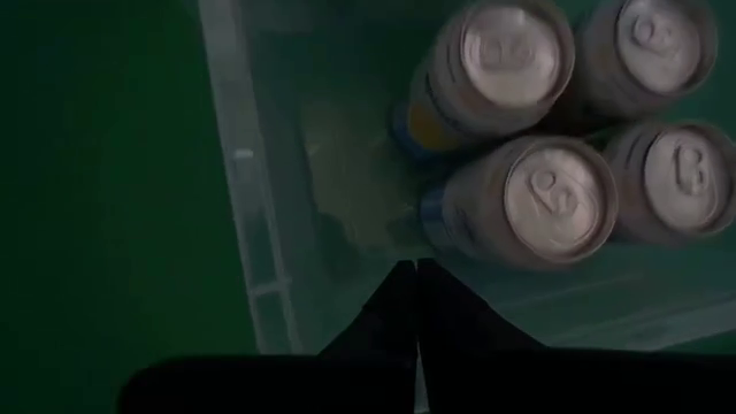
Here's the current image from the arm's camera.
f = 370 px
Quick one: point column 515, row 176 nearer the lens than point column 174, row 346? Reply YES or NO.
YES
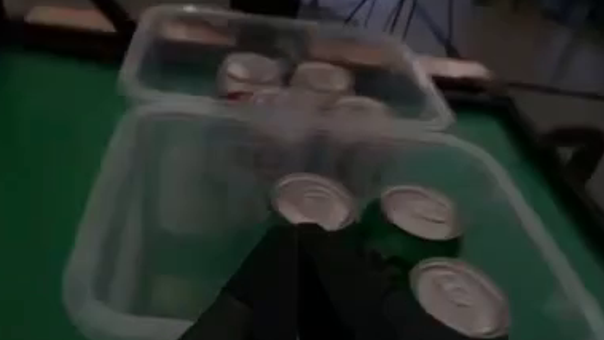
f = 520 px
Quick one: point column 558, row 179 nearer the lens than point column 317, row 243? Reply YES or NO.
NO
